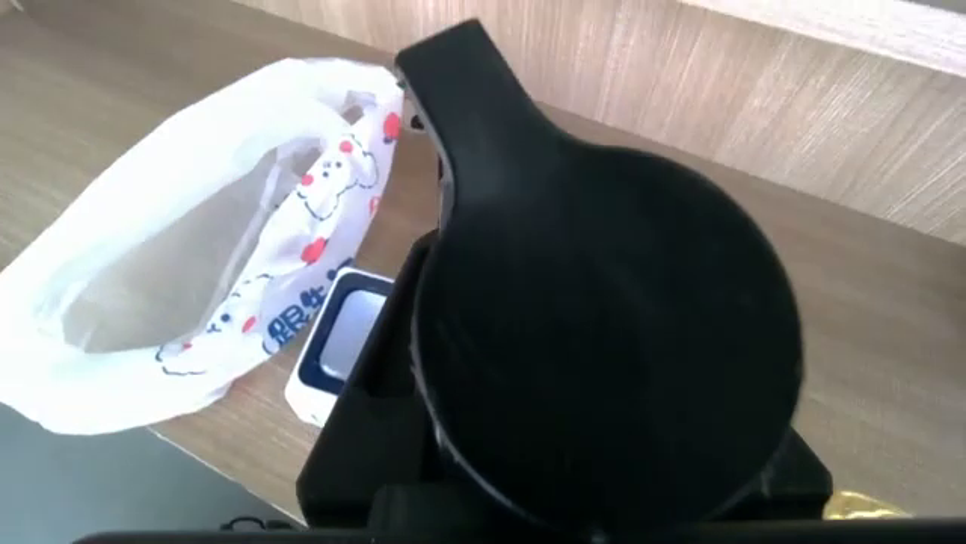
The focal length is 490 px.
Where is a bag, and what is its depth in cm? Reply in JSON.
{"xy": [169, 281], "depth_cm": 43.0}
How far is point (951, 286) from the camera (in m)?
0.434
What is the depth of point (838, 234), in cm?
46.2
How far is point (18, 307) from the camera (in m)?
0.353
